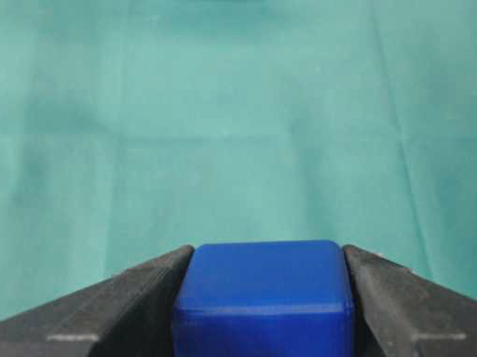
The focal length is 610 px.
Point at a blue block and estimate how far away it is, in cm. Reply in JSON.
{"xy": [263, 324], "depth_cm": 11.9}
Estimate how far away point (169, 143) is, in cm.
46.9
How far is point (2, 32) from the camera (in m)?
0.502
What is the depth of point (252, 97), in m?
0.493
